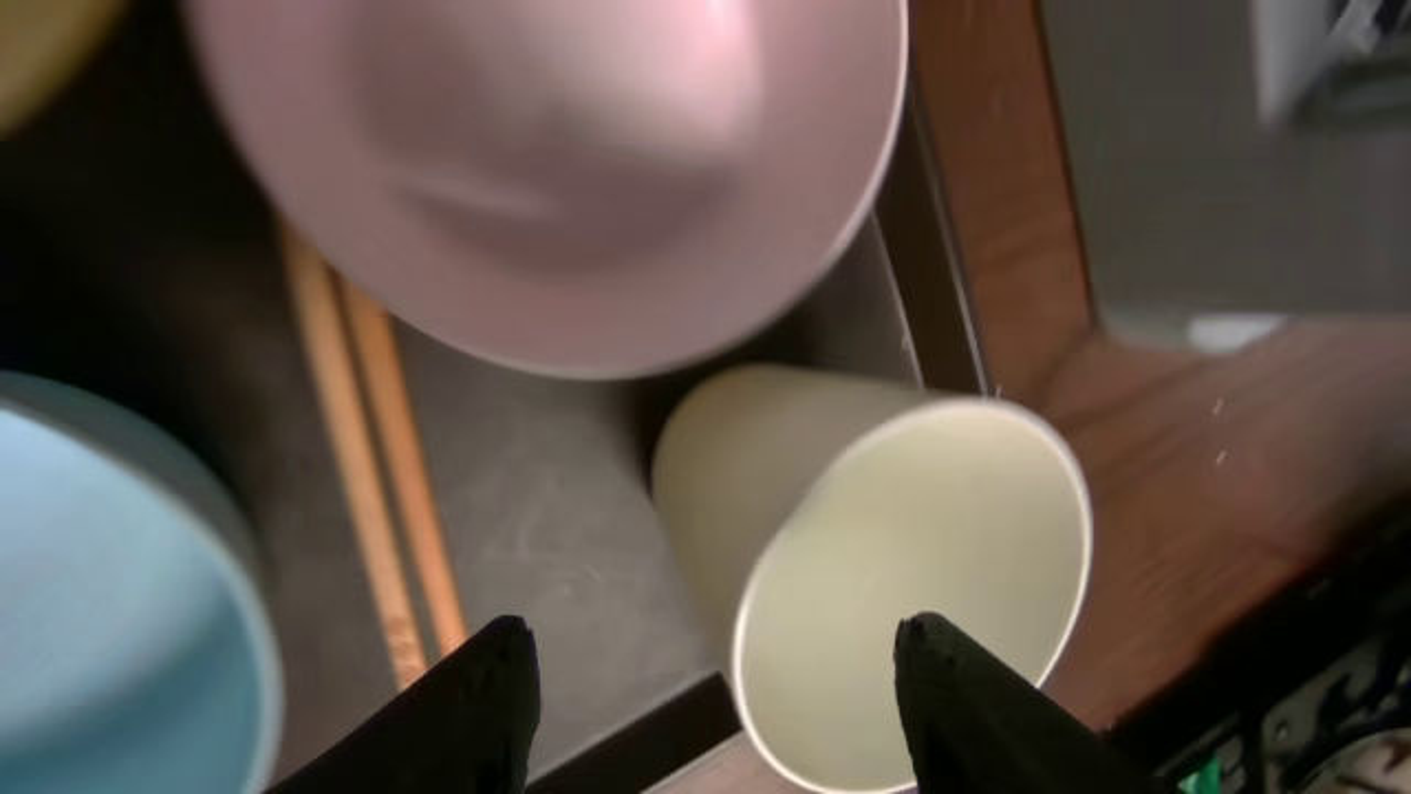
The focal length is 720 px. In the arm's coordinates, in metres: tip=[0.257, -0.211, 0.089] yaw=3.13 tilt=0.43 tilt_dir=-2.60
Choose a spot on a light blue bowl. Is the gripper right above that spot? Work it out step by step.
Light blue bowl: pixel (139, 658)
Where the gripper would land: (569, 446)
Offset right in the image ≈ -0.098 m
Offset up in the image ≈ -0.040 m
Image right, in the arm's axes = (cos(yaw), sin(yaw)) = (cos(3.13), sin(3.13)) = (-1.000, 0.012)
Image up, in the arm's axes = (-sin(yaw), cos(yaw)) = (-0.012, -1.000)
Move = offset right × image right + offset up × image up = -0.098 × (-1.000, 0.012) + (-0.040) × (-0.012, -1.000) = (0.098, 0.039) m
Goal = tip + move = (0.257, -0.211) + (0.098, 0.039) = (0.355, -0.172) m
Distance to move = √(0.098² + 0.039²) = 0.105 m
Lined up (within 0.02 m)? 0.105 ≥ 0.02, so no
